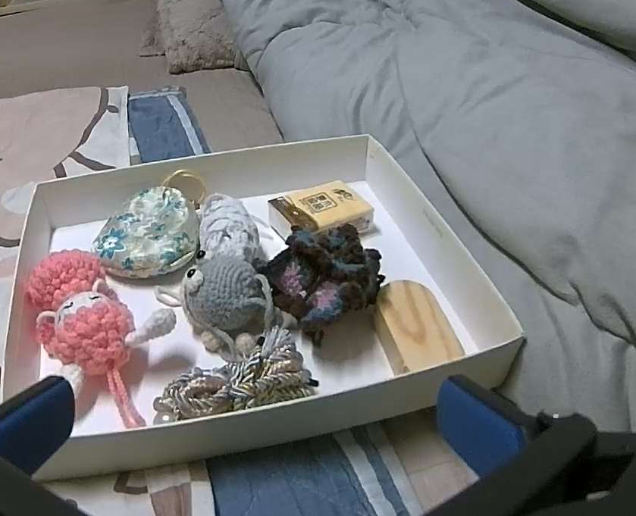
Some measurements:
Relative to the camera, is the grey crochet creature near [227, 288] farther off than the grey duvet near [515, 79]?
nope
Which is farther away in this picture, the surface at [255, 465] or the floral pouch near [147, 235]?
the floral pouch near [147, 235]
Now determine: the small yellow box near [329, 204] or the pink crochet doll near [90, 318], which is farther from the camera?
the small yellow box
